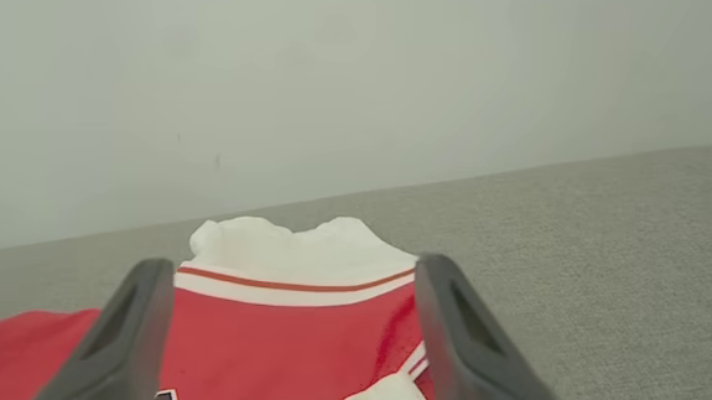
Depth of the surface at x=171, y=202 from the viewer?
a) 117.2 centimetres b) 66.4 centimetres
b
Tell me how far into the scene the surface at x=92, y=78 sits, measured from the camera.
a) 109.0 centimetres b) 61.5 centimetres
b
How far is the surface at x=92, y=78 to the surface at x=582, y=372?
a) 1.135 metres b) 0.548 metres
b
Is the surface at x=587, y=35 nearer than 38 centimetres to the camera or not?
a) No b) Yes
a
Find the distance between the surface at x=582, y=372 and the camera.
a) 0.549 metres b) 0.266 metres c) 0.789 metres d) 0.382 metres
b
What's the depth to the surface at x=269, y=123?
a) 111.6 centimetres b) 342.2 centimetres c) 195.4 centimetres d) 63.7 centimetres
d
